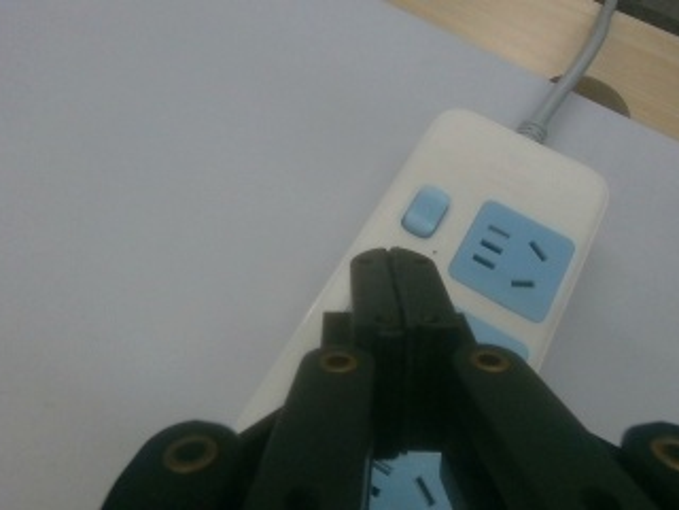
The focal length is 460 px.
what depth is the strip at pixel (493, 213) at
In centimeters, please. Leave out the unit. 16.1
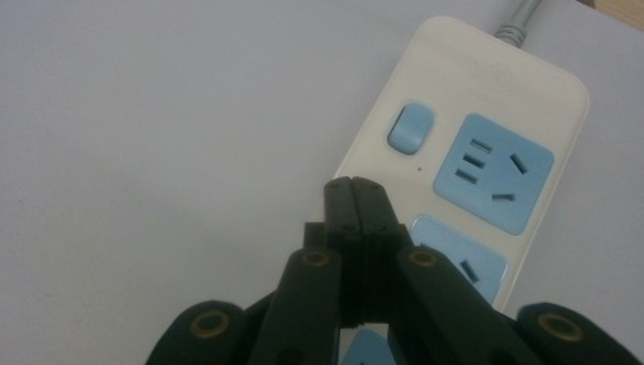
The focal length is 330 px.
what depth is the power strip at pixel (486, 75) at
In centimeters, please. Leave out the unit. 12.5
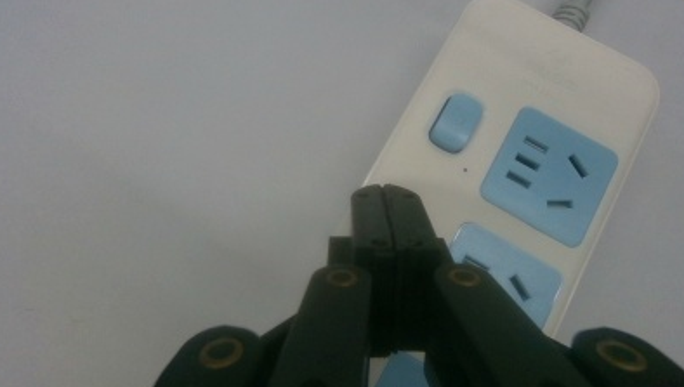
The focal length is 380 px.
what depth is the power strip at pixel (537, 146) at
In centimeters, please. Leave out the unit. 11.7
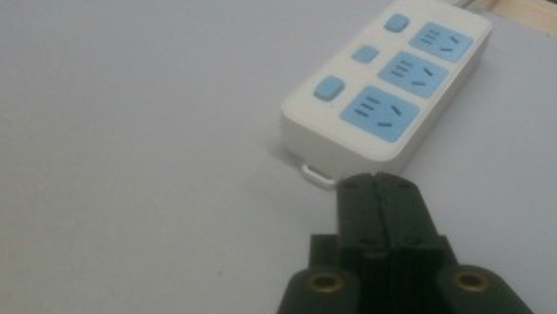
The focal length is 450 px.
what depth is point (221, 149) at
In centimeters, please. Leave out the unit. 26.3
